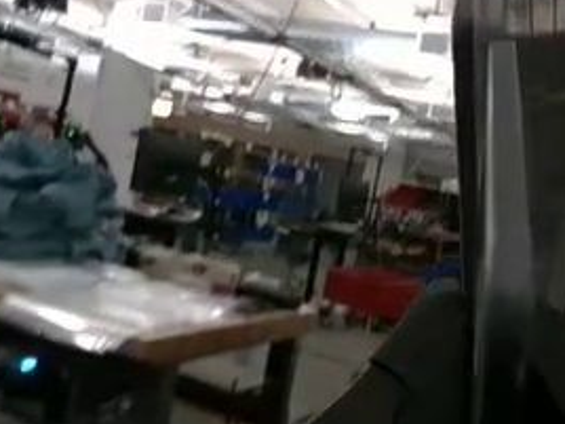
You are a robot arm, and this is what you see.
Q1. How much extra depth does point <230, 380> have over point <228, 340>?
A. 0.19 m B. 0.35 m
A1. B.

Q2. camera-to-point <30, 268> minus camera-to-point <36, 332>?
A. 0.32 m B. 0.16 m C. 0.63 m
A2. A.

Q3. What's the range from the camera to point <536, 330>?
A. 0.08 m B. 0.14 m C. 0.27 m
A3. A.

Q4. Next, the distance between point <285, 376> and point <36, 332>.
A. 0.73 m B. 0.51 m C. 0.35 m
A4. A.

